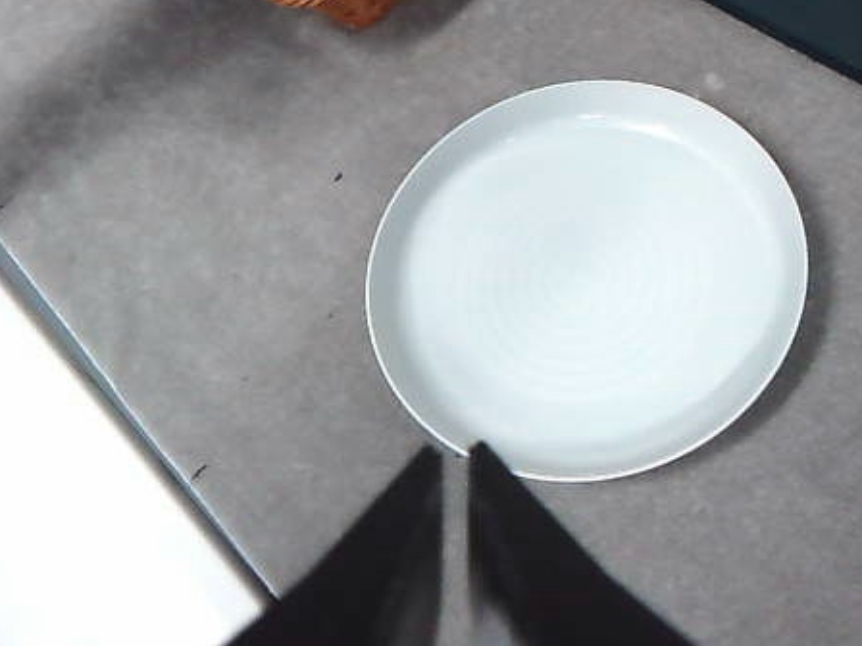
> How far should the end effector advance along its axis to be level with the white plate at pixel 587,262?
251 mm
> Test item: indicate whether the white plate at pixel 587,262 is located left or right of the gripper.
Right
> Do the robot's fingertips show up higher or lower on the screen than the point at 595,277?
Lower
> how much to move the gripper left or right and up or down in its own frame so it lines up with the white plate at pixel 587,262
Right by 59 mm and down by 65 mm
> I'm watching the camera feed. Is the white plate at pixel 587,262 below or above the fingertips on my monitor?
Above
